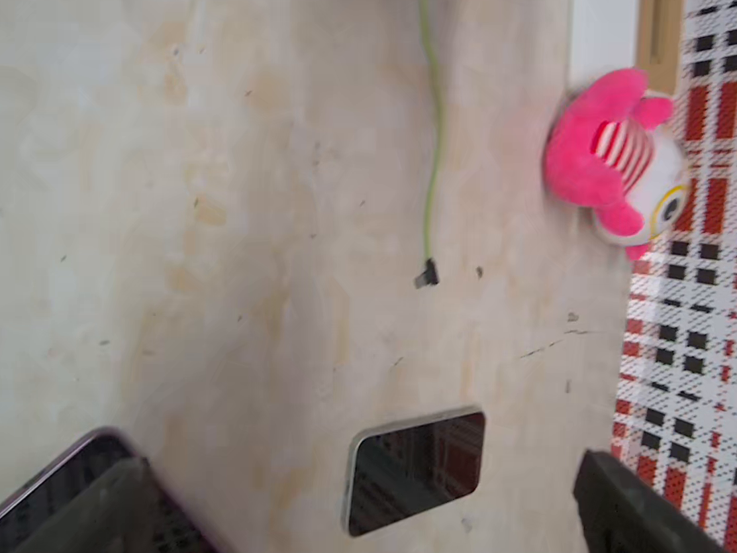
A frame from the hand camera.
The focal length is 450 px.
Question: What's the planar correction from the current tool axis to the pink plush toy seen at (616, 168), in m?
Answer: 0.222 to the right; 0.032 down

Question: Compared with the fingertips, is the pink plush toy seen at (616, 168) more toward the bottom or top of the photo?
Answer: top

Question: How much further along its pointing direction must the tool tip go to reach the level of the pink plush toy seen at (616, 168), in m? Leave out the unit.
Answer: 0.316

